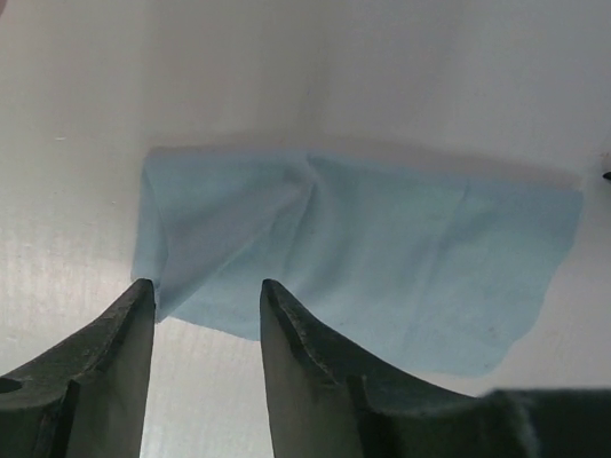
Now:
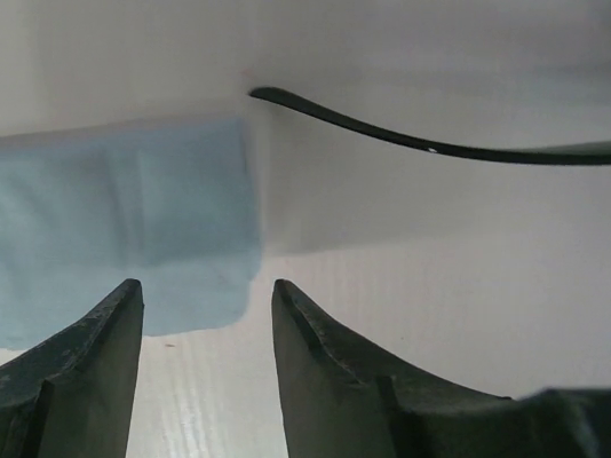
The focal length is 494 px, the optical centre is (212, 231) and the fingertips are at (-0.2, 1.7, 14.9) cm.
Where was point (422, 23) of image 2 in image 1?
out of view
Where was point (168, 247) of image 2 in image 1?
[458, 289]
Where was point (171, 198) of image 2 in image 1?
[486, 245]
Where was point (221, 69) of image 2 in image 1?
[580, 148]
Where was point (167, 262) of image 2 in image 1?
[450, 303]
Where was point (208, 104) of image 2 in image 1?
[559, 172]
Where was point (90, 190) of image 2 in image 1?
[415, 217]
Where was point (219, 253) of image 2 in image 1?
[503, 308]
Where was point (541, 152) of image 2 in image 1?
out of view
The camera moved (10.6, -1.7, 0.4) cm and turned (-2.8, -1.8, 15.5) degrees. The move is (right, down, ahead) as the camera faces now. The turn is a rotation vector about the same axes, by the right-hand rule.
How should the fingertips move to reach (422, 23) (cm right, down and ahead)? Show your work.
Match in image 1: out of view, so can't triangulate
Depth by eye ~ 14.0 cm
Right of the camera = (x - centre x) * depth / focal length = (422 - 212) * 14.0 / 494 = 6.0 cm
Down from the camera = (y - centre y) * depth / focal length = (23 - 231) * 14.0 / 494 = -5.9 cm
From the fingertips = (right, down, depth) - fingertips = (6.0, -5.9, 14.0) - (-0.2, 1.7, 14.9) = (6.2, -7.6, -0.9) cm
Between the fingers? no
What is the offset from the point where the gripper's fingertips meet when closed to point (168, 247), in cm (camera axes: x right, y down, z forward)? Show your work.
Match in image 1: (458, 289)
Lens distortion: small
Corrected for the turn = (458, 289) rotated by (2.8, 1.8, -15.5) degrees = (481, 195)
Parallax in x = 481 - 168 = 313 px
Pixels from centre = 481 - 212 = 269 px
Depth = (focal length * move right - pixels from centre * move ahead) / parallax = (494 * 10.6 - 269 * 0.4) / 313 = (5236.4 - 107.6) / 313 = 5128.8 / 313 = 16.4 cm
Right of the camera = (x - centre x) * depth / focal length = (168 - 212) * 16.4 / 494 = -1.5 cm
Down from the camera = (y - centre y) * depth / focal length = (247 - 231) * 16.4 / 494 = 0.5 cm
From the fingertips = (right, down, depth) - fingertips = (-1.5, 0.5, 16.4) - (-0.2, 1.7, 14.9) = (-1.3, -1.2, 1.5) cm
Between the fingers? no
